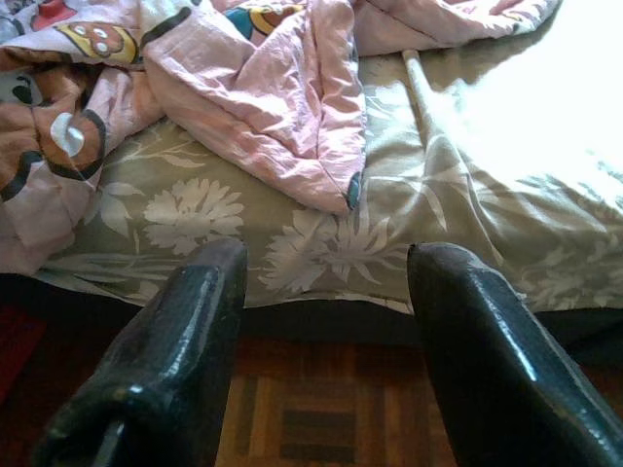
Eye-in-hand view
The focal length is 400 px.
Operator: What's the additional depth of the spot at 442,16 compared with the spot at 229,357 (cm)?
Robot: 39.0 cm.
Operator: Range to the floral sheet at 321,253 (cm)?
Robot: 42.6 cm.
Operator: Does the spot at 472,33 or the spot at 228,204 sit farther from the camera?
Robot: The spot at 472,33.
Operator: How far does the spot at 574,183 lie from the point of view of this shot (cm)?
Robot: 40.8 cm.
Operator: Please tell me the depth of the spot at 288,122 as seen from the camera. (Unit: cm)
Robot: 40.5 cm.
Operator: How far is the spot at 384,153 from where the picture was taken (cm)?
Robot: 41.5 cm.
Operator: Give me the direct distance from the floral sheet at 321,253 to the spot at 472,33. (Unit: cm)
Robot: 33.8 cm.
